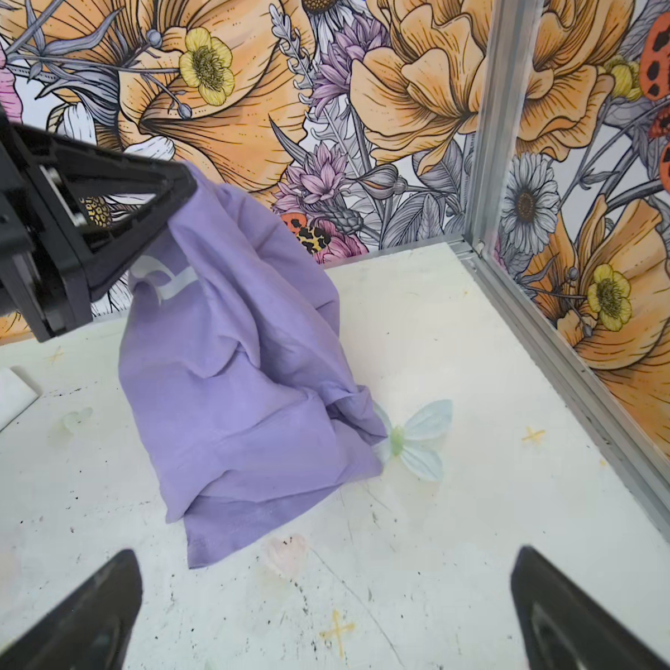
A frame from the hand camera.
Horizontal alignment with the cloth at (255, 417) requires moving which way, left or right?
left
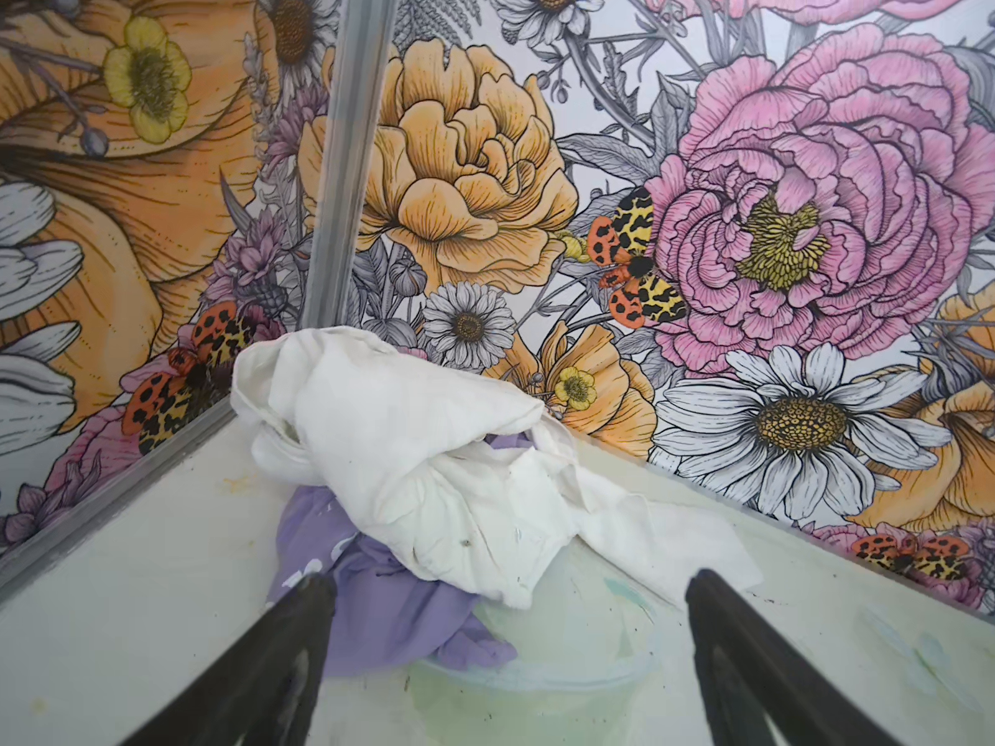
Horizontal alignment with the cloth at (375, 423) requires moving which way, left or right?
left
